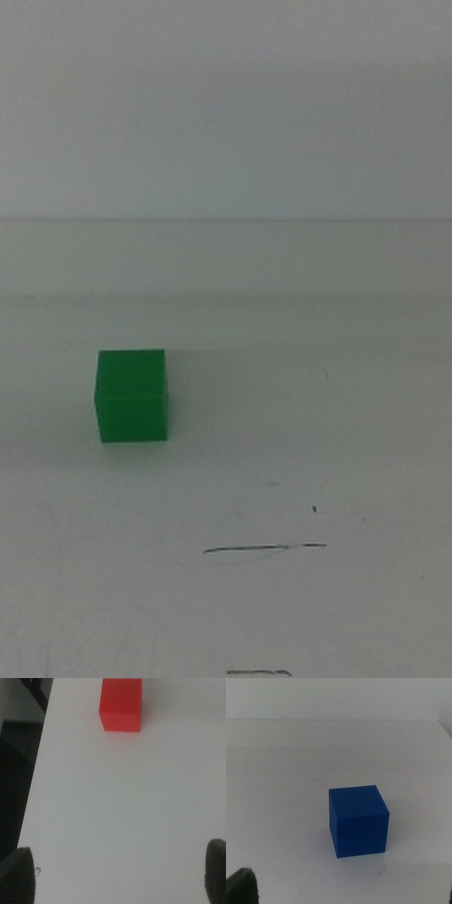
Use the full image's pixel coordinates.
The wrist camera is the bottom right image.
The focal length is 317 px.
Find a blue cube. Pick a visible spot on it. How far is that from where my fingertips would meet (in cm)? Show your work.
Where the fingertips would meet: pixel (353, 892), depth ≈ 11.9 cm
Blue cube: pixel (357, 821), depth ≈ 28.8 cm
Forward = object depth - fingertip depth = 28.8 - 11.9 = 16.9 cm
Right of the fingertips ≈ 1.4 cm
Down from the fingertips ≈ -1.9 cm
Distance = √(forward² + right² + down²) = √(16.9² + 1.4² + (-1.9)²) = 17.1 cm
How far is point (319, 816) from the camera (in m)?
0.369
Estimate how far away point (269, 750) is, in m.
0.518
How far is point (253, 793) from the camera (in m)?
0.412
